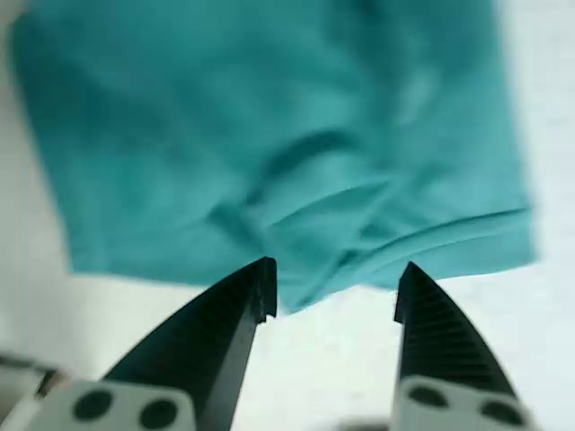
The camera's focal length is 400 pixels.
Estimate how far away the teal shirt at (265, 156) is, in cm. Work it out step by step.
Physical size ≈ 19.9 cm
Endpoints: (40, 156), (519, 156)
Size in the image = 519 - 40 = 479 px
Depth = focal length · physical size / size in the image = 400 · 19.9 / 479 = 16.6 cm
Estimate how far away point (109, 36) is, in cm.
14.9
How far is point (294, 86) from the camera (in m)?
0.15
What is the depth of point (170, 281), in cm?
20.3
